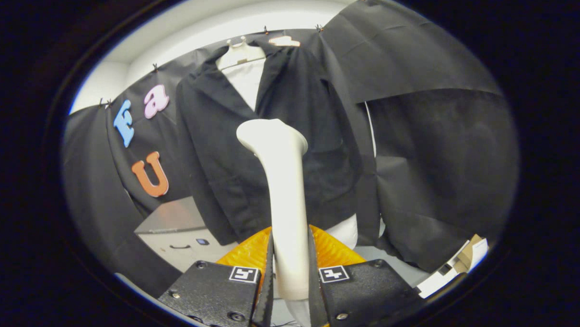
Input: closest to cam between the spot at pixel x=418, y=145 and the black jacket @ x=221, y=159?
(A) the spot at pixel x=418, y=145 (B) the black jacket @ x=221, y=159
Output: B
Input: Along the viewing direction, how far away is the white dress form @ x=245, y=77?
(A) 12.5 in (B) 5.7 in
Output: A
Input: Would you say the spot at pixel x=345, y=120 is behind the spot at pixel x=193, y=84, depth-wise, from the camera's view?
(A) No (B) Yes
Output: B
Input: Camera distance of the spot at pixel x=242, y=62?
(A) 23.5 in (B) 12.4 in
Output: B
Input: Check whether the distance from the camera to the spot at pixel x=173, y=109 exceeds 50 in.
(A) Yes (B) No
Output: B
Input: Distance from camera: which is greater, the spot at pixel x=314, y=73 or the spot at pixel x=182, y=218?
(A) the spot at pixel x=314, y=73 (B) the spot at pixel x=182, y=218
Output: B
Input: Taking depth into account, what's the distance between the black jacket @ x=221, y=159 and the spot at pixel x=242, y=62?
(A) 11.9 in (B) 24.4 in (C) 5.8 in
Output: A
